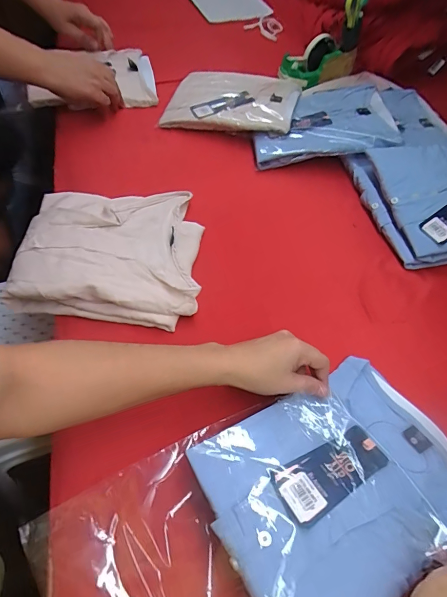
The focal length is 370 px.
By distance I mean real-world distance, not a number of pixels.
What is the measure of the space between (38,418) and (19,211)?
128.0cm

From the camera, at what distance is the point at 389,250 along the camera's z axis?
581 mm

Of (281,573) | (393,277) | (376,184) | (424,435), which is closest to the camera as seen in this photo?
(281,573)

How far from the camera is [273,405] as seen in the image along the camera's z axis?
409 millimetres

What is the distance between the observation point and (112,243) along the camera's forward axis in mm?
511

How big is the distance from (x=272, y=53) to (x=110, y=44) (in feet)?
1.466

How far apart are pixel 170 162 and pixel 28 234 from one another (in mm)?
310

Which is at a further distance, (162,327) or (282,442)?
(162,327)

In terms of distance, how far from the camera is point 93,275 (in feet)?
1.550

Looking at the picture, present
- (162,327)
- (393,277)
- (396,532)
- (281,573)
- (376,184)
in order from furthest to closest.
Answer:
(376,184)
(393,277)
(162,327)
(396,532)
(281,573)

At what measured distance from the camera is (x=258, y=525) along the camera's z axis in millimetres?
316

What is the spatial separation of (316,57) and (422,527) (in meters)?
0.870

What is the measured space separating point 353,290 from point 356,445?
0.226 m

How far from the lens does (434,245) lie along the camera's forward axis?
54.0cm

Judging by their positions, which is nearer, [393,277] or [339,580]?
[339,580]

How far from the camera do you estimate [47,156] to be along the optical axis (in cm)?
115.5

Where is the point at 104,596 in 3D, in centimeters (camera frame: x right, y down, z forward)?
(-10.0, 25.0, 30.8)

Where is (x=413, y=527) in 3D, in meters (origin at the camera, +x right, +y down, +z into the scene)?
(0.175, 0.211, 0.339)

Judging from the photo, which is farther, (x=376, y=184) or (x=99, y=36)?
(x=99, y=36)

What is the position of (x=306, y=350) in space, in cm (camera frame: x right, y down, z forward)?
(8.9, 5.6, 39.6)

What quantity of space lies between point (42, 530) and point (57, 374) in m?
0.140

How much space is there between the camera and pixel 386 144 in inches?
24.86

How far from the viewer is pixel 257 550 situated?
308 millimetres
